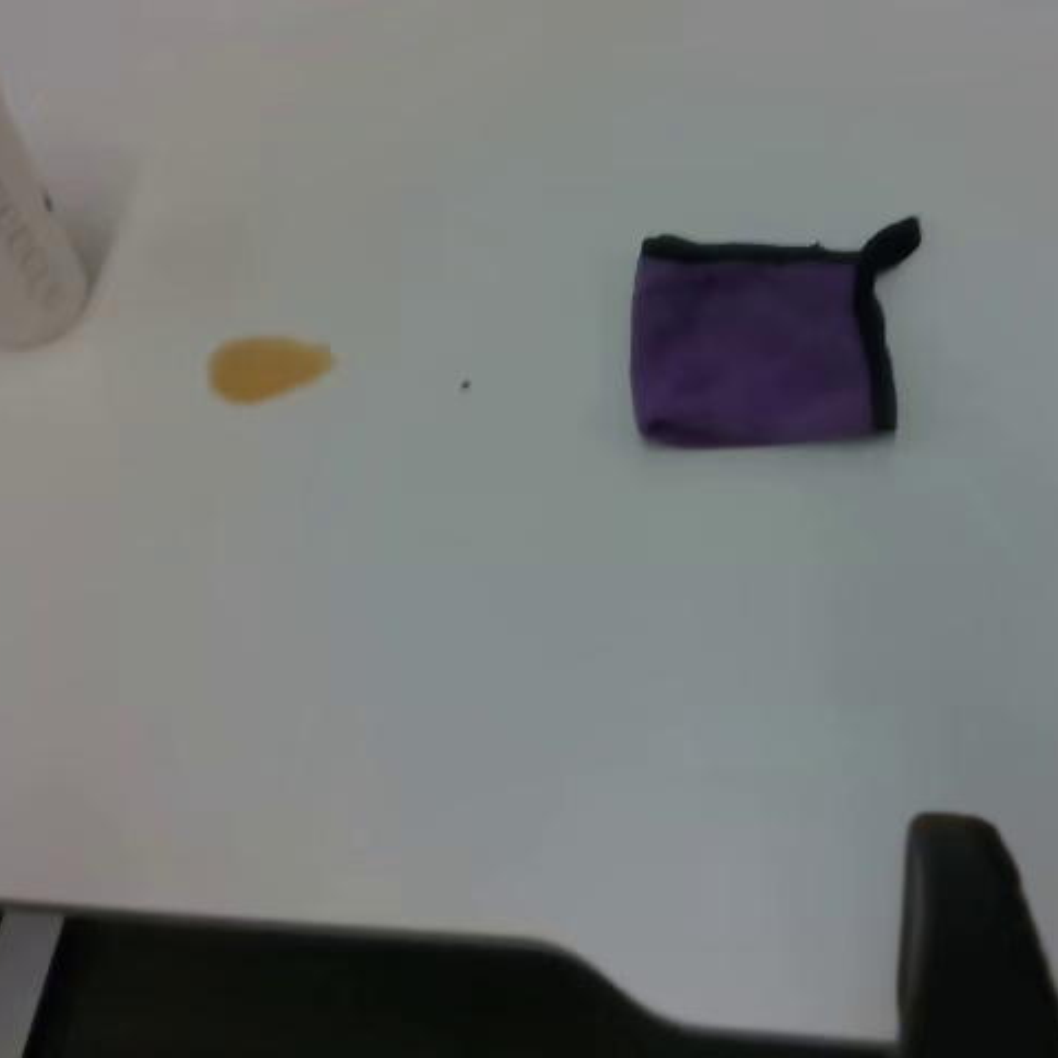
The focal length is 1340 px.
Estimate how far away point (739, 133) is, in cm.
67.1
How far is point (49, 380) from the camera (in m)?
0.617
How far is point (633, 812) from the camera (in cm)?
49.1
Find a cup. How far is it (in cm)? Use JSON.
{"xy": [34, 287], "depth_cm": 59.9}
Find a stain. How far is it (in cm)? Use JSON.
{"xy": [250, 369], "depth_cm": 61.3}
